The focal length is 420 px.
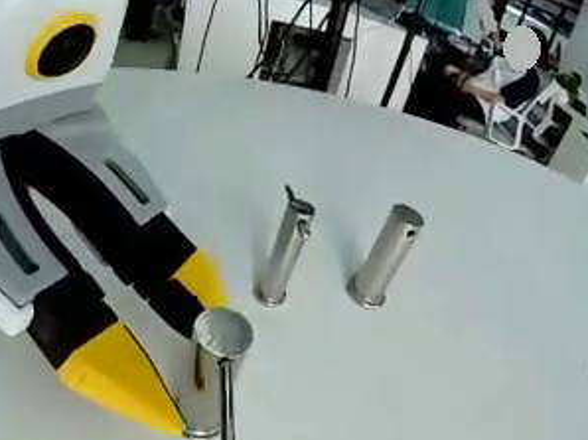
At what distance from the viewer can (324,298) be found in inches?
9.60

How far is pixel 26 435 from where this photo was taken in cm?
12.8

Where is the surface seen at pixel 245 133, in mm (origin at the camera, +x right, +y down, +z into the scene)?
(-43, -84, 394)

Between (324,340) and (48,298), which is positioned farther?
(324,340)

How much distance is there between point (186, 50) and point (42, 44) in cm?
204.6

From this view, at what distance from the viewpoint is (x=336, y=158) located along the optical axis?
1.321 feet

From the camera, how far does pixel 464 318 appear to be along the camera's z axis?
27.2 cm

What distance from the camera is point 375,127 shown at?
0.515 meters

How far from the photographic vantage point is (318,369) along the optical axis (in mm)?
202

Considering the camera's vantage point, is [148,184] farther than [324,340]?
No

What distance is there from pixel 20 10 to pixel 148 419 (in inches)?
5.26

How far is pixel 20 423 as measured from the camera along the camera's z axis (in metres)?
0.130

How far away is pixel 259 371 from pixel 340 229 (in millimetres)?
142

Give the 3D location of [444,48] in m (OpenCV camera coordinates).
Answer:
(0.984, -1.108, 2.380)

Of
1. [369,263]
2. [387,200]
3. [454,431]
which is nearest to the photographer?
[454,431]

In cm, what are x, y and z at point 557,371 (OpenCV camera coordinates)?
(21.2, 10.1, 26.4)

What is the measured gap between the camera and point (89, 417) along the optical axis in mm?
145

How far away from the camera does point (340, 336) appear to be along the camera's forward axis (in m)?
0.225

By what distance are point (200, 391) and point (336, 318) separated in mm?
115

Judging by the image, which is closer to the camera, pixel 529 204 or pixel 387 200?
pixel 387 200

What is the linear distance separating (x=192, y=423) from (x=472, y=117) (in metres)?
2.435

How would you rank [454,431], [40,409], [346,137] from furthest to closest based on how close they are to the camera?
[346,137], [454,431], [40,409]

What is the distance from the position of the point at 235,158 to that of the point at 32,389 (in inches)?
9.71
